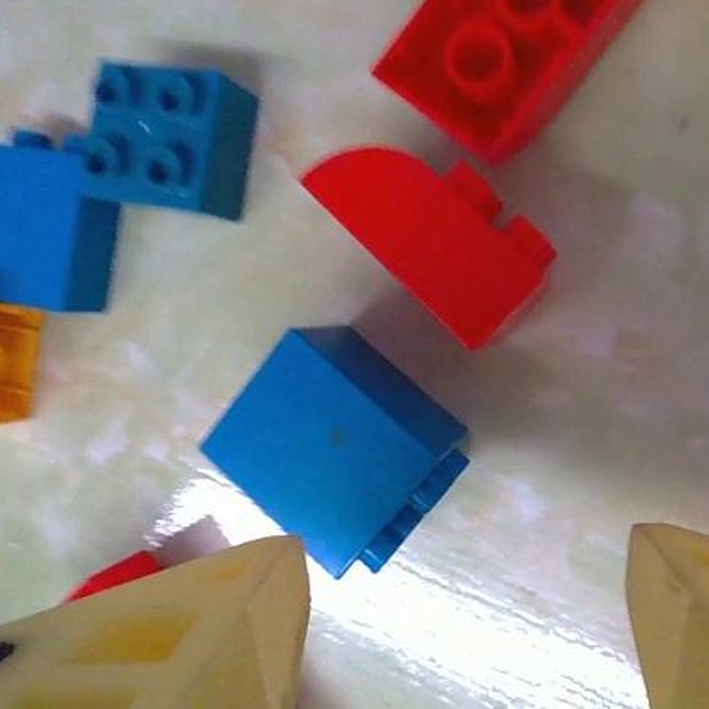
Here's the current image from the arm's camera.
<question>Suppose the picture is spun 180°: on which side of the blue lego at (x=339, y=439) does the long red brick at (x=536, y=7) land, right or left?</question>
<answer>left</answer>
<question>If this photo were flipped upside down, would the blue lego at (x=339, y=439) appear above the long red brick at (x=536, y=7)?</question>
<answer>yes</answer>
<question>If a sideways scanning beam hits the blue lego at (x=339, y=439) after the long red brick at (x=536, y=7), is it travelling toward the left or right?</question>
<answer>left</answer>
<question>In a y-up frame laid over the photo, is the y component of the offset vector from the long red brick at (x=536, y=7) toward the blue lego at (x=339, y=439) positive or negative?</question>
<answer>negative</answer>
